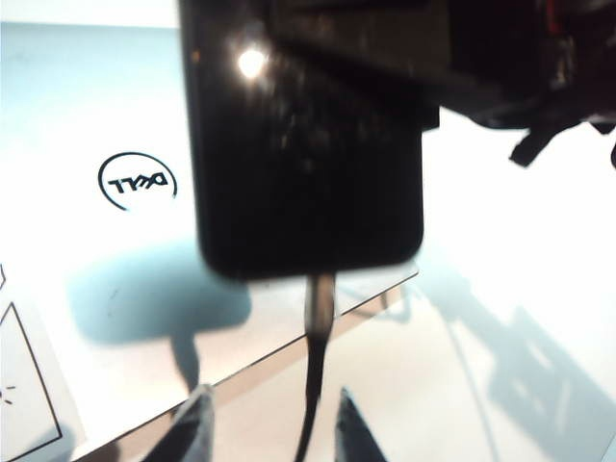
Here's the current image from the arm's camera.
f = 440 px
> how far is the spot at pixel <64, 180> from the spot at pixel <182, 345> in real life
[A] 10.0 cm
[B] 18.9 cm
A
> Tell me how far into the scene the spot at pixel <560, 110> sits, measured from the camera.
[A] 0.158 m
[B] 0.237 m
A
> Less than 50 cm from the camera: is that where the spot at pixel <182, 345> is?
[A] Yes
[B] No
A
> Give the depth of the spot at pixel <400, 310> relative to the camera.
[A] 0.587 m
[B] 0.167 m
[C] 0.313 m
C
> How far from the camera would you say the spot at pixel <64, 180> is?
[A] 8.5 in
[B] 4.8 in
A
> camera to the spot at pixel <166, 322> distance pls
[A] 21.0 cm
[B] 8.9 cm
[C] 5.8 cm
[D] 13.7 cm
A
